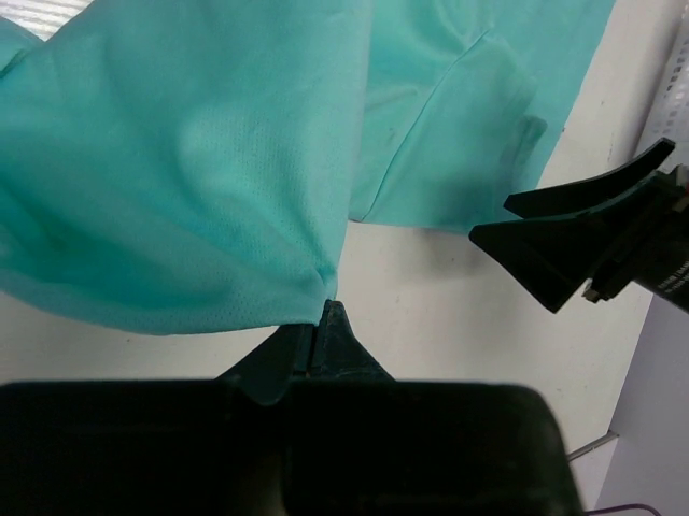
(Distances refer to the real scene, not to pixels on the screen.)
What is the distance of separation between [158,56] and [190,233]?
8.7cm

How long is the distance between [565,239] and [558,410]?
45.7 cm

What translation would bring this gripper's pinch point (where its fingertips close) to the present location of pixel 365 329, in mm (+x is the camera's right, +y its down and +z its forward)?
(30, 40, 210)

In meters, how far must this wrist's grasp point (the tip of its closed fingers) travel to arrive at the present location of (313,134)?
0.089

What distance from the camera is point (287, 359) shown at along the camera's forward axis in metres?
0.090

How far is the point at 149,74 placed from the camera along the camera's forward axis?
0.193 metres

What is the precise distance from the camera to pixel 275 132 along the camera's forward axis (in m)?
0.191

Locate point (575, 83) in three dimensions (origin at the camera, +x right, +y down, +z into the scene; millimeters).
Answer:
(240, -180, 420)

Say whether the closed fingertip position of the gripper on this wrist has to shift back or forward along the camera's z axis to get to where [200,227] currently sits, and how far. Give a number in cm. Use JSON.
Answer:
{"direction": "forward", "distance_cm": 2.7}

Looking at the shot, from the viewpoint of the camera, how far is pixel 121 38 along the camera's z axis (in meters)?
0.189

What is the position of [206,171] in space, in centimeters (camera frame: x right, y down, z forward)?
(-5.8, -4.0, 18.7)

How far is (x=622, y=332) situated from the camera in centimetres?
67.0

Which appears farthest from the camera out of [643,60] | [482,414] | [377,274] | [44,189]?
[643,60]

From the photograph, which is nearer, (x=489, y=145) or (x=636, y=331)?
(x=489, y=145)

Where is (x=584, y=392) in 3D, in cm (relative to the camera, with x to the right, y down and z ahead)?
(38.6, 20.4, 65.2)

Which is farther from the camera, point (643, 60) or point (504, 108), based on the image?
point (643, 60)

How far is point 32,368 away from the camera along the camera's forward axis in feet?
0.760

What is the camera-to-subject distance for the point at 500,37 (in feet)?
1.140

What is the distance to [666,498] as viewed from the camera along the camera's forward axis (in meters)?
0.742

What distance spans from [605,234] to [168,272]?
9.58 inches

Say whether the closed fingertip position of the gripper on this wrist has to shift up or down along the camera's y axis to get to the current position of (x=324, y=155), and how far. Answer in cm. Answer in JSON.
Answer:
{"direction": "up", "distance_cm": 6.7}

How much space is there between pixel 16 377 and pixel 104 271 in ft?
0.354

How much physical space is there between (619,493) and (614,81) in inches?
30.24

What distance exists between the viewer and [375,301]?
356 mm

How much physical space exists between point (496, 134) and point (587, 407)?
0.532 meters

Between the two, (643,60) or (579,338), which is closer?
(643,60)

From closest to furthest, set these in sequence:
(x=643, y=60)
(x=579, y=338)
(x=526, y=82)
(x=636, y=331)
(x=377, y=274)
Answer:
(x=377, y=274)
(x=526, y=82)
(x=643, y=60)
(x=579, y=338)
(x=636, y=331)
